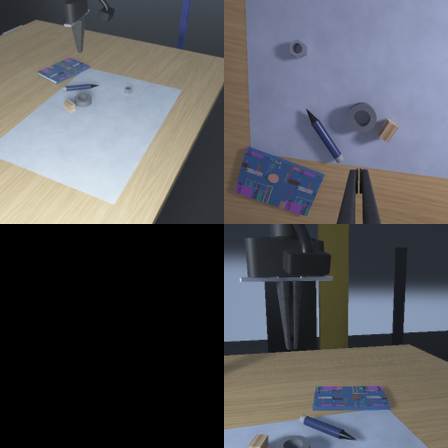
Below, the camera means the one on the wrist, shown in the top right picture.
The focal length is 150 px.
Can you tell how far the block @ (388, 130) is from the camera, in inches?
10.5 inches.
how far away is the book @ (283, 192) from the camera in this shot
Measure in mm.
360 millimeters.
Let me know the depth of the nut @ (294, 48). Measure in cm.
27.8 centimeters.
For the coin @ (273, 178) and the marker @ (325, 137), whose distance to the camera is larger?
The coin.
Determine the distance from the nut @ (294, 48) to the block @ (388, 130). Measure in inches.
8.9 inches.
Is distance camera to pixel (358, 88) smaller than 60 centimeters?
Yep.
